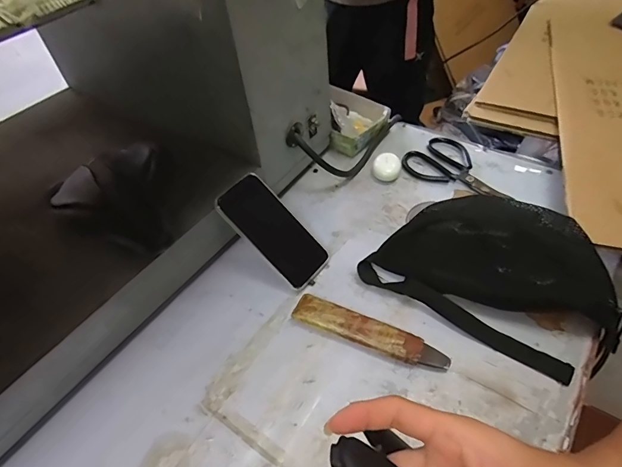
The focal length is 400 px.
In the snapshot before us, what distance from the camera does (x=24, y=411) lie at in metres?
0.44

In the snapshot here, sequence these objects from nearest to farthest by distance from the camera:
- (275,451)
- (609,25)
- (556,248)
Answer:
1. (275,451)
2. (556,248)
3. (609,25)

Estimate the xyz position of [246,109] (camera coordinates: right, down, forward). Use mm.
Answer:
(-84, -159, 512)

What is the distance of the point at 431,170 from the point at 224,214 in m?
0.35

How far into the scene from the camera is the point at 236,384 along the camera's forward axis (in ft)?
1.51

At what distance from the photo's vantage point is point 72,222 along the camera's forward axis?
508 mm

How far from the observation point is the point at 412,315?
1.619 feet

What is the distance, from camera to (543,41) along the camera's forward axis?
0.85m

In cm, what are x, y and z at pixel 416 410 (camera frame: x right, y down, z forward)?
(7.1, 11.9, 26.7)

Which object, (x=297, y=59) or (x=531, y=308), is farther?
(x=297, y=59)

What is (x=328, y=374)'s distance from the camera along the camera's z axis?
45.5 cm

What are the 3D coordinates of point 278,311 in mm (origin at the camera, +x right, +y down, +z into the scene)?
(-42, 103, 522)

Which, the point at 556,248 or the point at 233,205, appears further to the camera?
the point at 233,205

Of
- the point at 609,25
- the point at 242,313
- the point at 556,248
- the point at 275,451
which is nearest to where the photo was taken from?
the point at 275,451

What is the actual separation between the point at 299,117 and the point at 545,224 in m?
0.37

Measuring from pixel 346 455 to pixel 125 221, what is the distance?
389 millimetres

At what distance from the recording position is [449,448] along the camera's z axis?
0.25 metres

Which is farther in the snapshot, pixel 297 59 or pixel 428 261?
pixel 297 59

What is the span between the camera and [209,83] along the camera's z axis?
518 millimetres

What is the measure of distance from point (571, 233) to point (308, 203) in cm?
36.2

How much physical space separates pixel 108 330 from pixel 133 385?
7.2 centimetres

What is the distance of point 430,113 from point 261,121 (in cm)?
177.9

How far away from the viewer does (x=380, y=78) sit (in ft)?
3.65
